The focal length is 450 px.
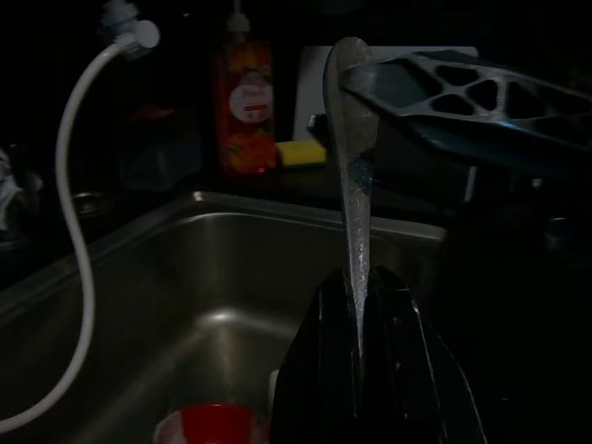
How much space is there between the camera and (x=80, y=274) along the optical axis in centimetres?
48.4

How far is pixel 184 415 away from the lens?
497 mm

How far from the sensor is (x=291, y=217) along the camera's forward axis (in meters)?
0.617

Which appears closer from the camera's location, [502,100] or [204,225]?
[502,100]

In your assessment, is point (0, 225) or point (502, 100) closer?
point (502, 100)

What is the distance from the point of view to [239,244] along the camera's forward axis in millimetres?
642

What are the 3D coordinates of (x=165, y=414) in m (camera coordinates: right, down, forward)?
(-0.160, 0.235, 0.543)

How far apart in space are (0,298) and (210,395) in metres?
0.275

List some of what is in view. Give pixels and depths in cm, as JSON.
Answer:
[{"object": "spoon", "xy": [352, 156], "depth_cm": 11.0}]

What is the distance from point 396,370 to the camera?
0.232 feet

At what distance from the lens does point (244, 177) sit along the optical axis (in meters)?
0.686

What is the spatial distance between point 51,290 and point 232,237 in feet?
0.808

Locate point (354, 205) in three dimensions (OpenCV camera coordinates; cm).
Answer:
(1.4, -0.4, 10.5)

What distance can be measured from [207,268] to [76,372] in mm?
235

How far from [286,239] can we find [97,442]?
12.82 inches

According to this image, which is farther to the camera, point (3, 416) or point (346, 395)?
point (3, 416)

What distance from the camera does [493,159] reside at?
4.37 inches

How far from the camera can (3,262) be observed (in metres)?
0.448
